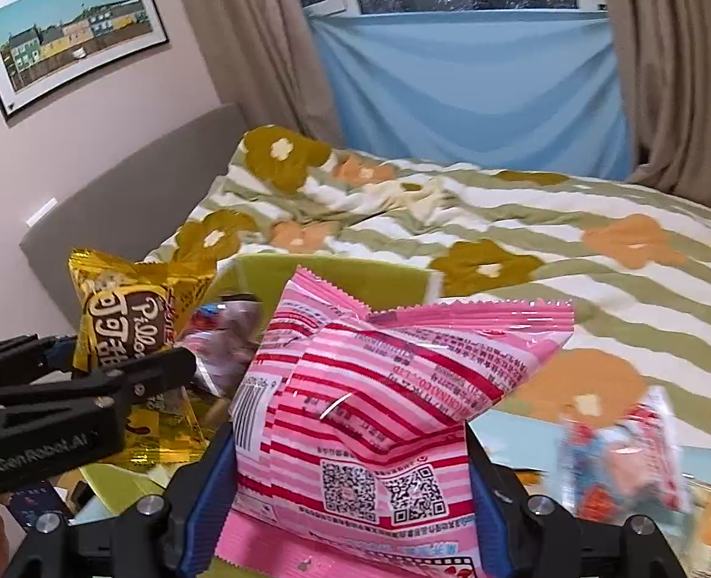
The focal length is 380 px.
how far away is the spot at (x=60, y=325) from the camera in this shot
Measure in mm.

1005 mm.

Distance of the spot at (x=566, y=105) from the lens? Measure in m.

Somewhere near 1.131 m.

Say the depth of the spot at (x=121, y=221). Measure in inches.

Somewhere near 43.2 in.

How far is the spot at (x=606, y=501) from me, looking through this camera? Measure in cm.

It's about 20.1 cm away.

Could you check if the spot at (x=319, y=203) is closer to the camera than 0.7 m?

No.

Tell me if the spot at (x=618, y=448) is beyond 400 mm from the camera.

No.

